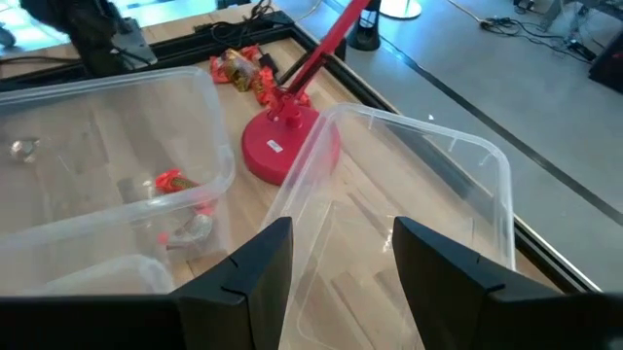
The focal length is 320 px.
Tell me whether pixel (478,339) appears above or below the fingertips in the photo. below
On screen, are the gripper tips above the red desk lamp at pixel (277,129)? no
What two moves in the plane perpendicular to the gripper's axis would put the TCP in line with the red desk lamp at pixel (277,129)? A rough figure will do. 7 cm to the left; 5 cm down
